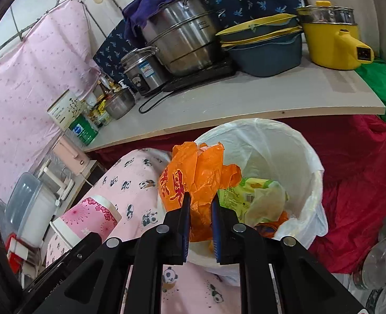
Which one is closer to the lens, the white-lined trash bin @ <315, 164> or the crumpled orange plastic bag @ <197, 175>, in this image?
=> the crumpled orange plastic bag
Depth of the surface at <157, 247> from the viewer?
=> about 6.5 cm
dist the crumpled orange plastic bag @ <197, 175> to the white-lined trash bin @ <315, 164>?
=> about 15.3 cm
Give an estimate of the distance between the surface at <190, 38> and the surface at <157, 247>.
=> about 53.5 cm
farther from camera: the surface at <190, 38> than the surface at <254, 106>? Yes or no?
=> yes
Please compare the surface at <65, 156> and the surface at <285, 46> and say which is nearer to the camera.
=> the surface at <285, 46>
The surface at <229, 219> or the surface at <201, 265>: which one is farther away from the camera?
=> the surface at <201, 265>
